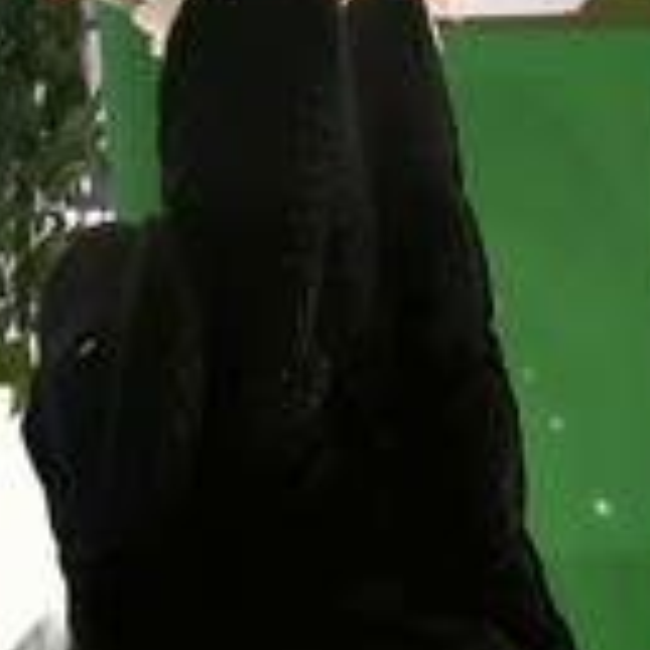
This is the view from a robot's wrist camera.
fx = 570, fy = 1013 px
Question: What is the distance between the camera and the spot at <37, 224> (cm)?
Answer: I'd say 288.9 cm.

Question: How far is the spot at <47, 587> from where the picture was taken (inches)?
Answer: Estimated at 137.9 in.

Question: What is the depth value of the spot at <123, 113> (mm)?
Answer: Looks like 1420 mm.

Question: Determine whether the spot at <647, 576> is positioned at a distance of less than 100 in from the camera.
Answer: Yes.

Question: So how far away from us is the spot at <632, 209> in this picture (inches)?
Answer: Roughly 49.8 in from the viewpoint.

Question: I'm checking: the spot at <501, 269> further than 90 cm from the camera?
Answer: Yes.

